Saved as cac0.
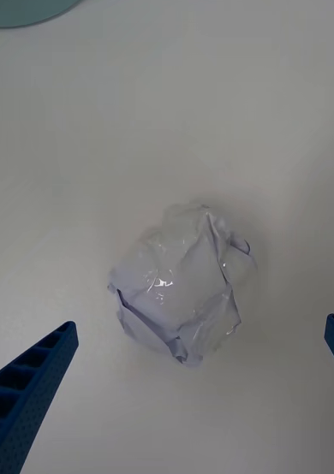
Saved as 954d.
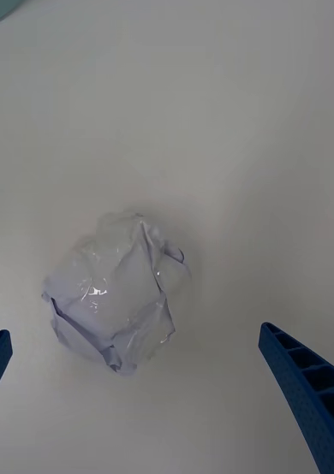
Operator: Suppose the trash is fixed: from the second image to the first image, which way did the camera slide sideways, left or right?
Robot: left
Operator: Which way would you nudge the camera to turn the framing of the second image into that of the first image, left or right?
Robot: left
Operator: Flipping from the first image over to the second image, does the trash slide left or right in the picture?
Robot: left
